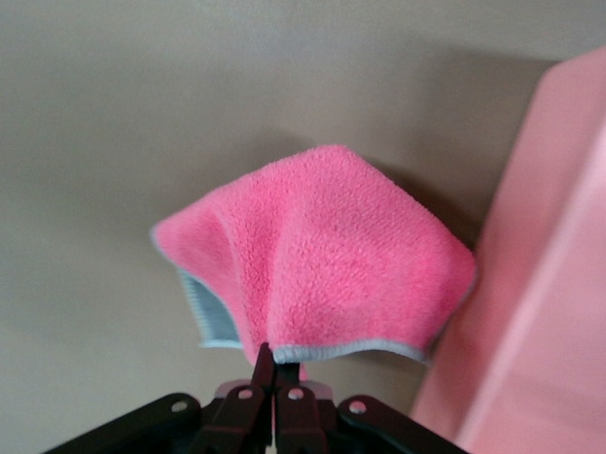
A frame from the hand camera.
closer one (the spot at (409, 347), the spot at (176, 117)): spot at (409, 347)
closer one (the spot at (267, 214), the spot at (124, 355)): spot at (267, 214)
closer one (the spot at (397, 172), the spot at (379, 183)): spot at (379, 183)
the spot at (270, 200) depth from viewpoint (centimeters): 17.0
